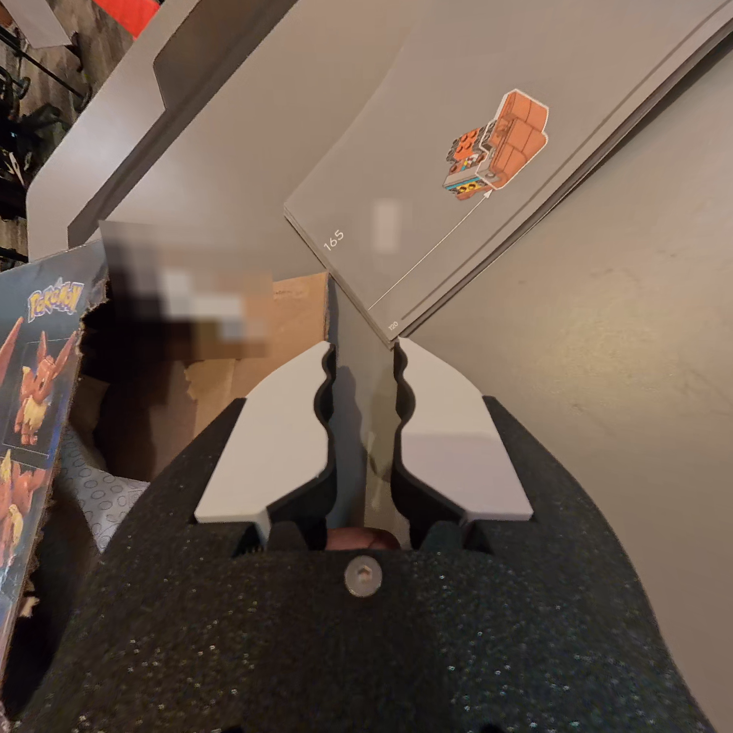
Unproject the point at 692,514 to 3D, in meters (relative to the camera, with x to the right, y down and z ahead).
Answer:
(0.110, 0.050, 0.104)

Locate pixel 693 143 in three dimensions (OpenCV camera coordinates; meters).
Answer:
(0.126, -0.086, 0.119)

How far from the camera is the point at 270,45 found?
9.45 inches

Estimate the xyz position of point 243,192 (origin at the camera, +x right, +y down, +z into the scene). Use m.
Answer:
(-0.092, -0.129, 0.229)

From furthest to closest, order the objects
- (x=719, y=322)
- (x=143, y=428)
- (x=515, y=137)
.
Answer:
(x=143, y=428) > (x=515, y=137) > (x=719, y=322)

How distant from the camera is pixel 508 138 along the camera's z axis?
14.0 centimetres

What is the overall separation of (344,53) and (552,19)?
0.133 metres

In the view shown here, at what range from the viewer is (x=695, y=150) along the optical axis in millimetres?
118

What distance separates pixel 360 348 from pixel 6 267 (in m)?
3.872

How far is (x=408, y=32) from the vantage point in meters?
0.183

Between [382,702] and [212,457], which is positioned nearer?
[382,702]

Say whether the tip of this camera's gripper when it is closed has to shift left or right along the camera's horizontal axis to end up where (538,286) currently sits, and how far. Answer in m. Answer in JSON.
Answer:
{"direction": "right", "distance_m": 0.076}

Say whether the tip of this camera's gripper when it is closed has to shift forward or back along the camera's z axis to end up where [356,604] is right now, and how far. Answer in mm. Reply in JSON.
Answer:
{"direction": "back", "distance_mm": 97}

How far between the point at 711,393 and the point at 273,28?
363mm

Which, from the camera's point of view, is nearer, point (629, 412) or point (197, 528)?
point (197, 528)

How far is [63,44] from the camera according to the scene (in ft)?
8.283

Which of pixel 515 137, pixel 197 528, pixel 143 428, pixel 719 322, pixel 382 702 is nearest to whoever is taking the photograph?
pixel 382 702

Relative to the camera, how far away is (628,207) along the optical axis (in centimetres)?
12.5

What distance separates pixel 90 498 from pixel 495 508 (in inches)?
8.31

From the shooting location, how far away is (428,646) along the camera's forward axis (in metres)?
0.043

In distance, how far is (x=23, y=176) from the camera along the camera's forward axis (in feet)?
9.067

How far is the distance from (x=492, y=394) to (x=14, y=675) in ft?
0.887

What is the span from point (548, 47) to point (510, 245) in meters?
0.081

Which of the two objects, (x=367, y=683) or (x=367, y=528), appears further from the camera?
(x=367, y=528)

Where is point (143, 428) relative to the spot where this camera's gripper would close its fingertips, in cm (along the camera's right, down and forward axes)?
(-16.7, 5.6, 8.7)

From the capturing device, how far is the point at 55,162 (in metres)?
0.392

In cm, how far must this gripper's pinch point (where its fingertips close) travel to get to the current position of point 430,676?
11.6
